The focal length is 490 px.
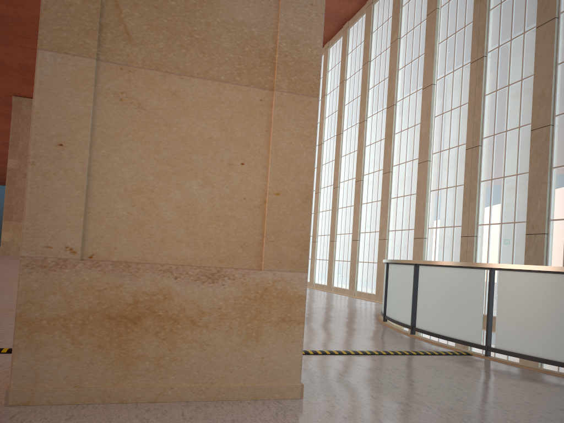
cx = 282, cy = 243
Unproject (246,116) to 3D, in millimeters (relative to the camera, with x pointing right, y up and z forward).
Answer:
(-402, 1438, 5521)

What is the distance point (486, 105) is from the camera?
18.8 metres

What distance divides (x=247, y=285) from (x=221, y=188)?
113 centimetres

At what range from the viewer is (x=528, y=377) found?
762 cm

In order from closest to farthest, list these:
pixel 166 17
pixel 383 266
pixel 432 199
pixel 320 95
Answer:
pixel 166 17 < pixel 432 199 < pixel 383 266 < pixel 320 95

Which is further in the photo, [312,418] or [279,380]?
[279,380]

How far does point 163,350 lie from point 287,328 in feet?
4.59

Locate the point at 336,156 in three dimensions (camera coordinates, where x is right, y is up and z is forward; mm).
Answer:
(3592, 5723, 31949)

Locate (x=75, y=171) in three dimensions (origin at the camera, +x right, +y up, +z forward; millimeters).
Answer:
(-2092, 735, 4943)

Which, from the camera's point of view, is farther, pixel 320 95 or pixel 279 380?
pixel 320 95

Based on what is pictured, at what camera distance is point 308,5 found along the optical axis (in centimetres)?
573

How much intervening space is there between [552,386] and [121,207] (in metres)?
6.45

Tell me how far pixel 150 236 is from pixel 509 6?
18.3 m

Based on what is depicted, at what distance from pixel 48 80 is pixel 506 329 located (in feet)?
26.8

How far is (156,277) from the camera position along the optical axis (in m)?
5.17

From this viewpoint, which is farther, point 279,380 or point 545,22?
point 545,22

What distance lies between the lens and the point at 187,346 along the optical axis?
527 cm

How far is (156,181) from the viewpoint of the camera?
5216mm

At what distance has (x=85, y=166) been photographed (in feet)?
16.3

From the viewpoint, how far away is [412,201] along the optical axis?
76.3ft

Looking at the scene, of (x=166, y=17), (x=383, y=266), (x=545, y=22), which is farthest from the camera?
(x=383, y=266)

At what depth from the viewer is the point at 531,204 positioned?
1614cm

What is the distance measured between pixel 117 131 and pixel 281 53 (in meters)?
2.06
